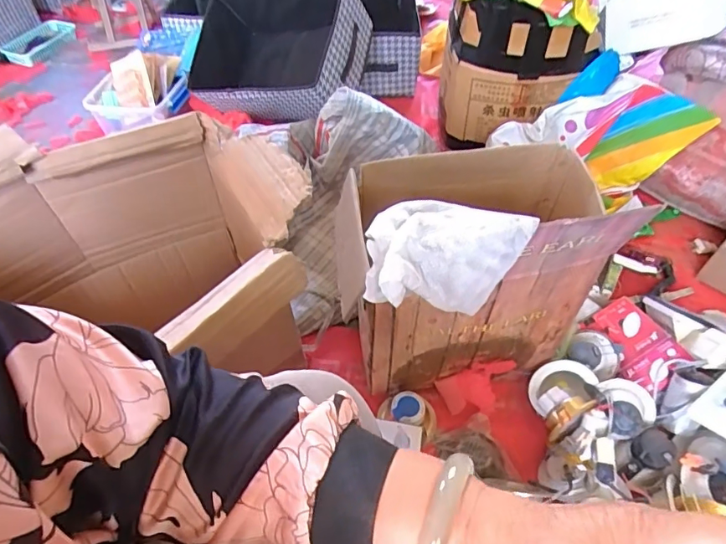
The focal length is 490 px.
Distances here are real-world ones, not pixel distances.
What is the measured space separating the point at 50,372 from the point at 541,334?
26.70 inches

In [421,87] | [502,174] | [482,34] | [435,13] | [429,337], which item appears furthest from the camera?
[435,13]

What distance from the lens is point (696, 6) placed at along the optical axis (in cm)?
118.9

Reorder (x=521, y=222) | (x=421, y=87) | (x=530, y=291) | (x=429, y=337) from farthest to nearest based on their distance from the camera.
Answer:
(x=421, y=87), (x=429, y=337), (x=530, y=291), (x=521, y=222)

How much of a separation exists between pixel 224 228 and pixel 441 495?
660mm

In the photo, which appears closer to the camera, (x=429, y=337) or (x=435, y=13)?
(x=429, y=337)

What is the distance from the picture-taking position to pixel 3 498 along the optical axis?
0.169 metres

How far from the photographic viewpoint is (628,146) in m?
1.131

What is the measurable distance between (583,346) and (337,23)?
33.70 inches

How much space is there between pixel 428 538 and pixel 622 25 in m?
1.311

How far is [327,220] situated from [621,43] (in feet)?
2.661

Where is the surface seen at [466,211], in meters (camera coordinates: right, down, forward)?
(0.110, -0.065, 0.536)

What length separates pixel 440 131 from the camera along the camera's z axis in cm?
137.6

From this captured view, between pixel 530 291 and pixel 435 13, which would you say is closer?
pixel 530 291

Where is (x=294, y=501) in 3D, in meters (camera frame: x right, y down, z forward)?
(-0.036, 0.121, 0.258)

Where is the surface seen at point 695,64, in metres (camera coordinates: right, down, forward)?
(0.715, -0.448, 1.105)

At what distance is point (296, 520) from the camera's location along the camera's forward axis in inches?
10.15

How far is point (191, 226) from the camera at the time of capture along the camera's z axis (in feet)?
2.632

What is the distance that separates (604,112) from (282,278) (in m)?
0.914

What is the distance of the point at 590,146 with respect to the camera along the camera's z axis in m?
1.161

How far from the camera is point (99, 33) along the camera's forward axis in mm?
2197

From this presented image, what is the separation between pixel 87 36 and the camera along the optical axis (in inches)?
87.22

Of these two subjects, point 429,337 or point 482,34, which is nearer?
point 429,337
